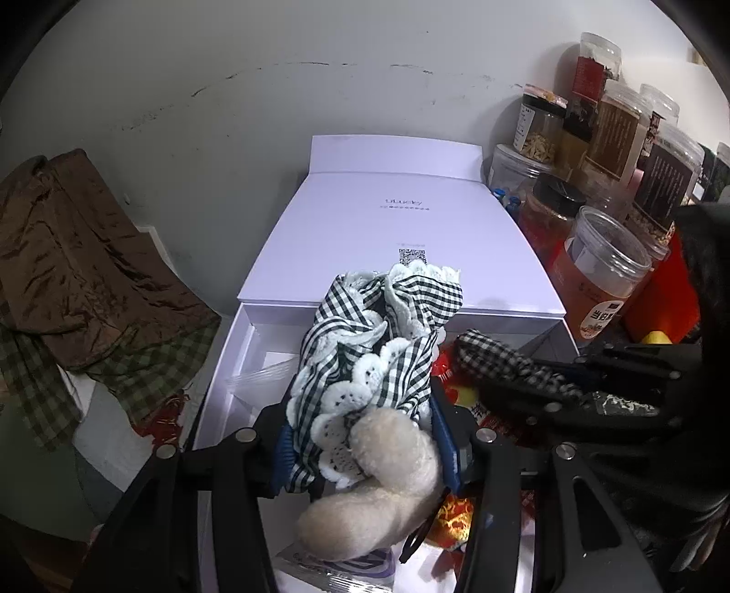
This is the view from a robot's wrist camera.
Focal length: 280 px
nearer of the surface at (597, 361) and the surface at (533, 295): surface at (597, 361)
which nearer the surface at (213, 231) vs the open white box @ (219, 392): open white box @ (219, 392)
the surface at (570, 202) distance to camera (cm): 19.8
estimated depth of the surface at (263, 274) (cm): 18.0
